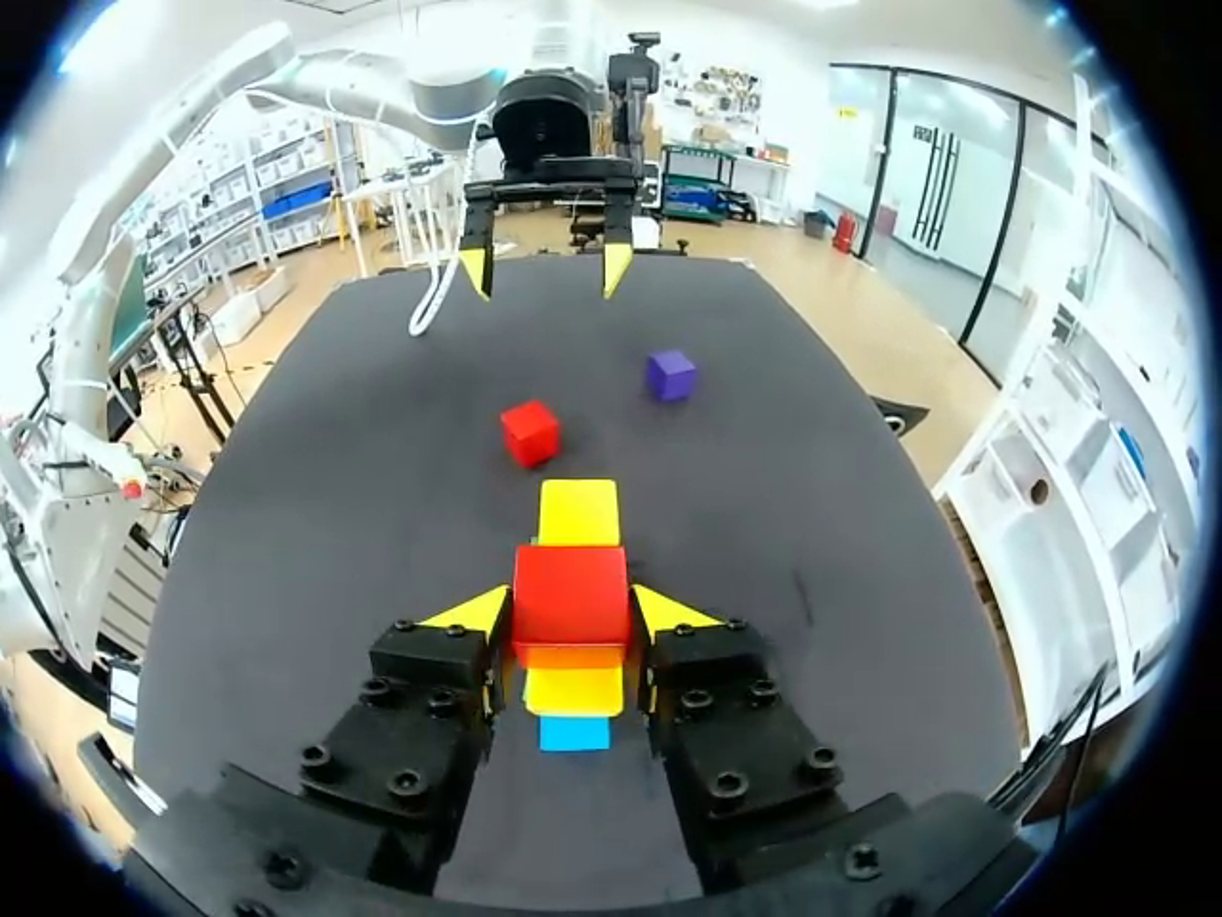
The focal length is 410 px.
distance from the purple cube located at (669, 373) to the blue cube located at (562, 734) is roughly 26.5 centimetres
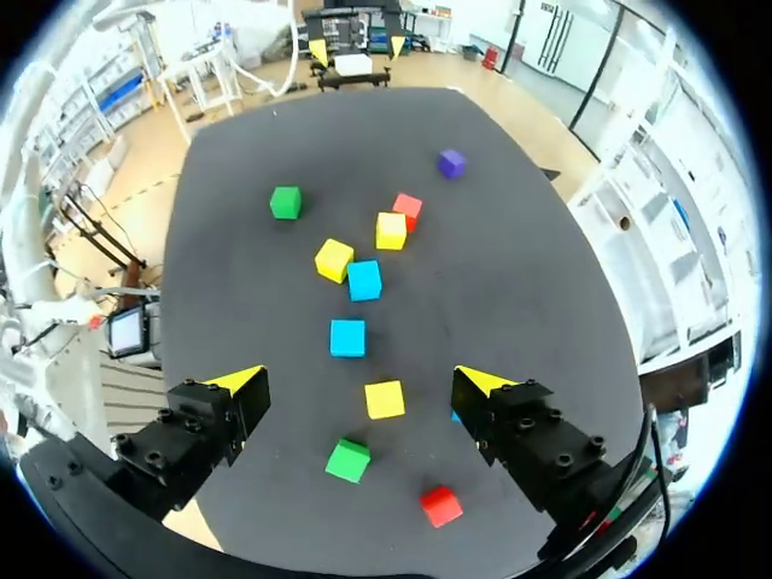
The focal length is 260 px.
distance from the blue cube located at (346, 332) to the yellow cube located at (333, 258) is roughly 7.6 centimetres
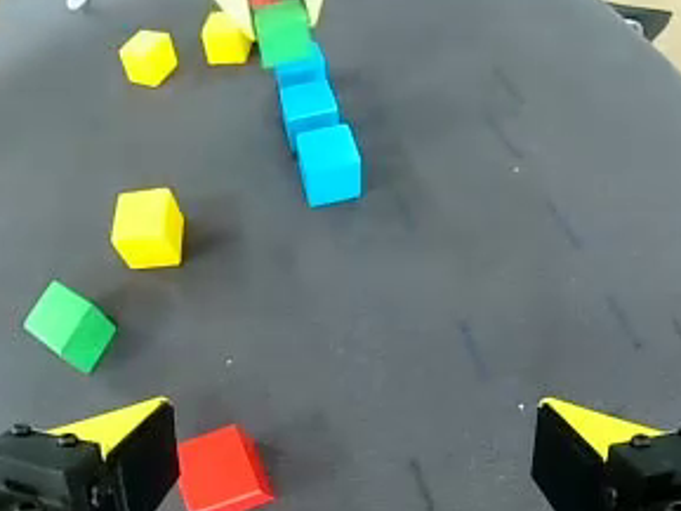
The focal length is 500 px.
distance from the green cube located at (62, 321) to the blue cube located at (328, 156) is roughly 15.8 centimetres
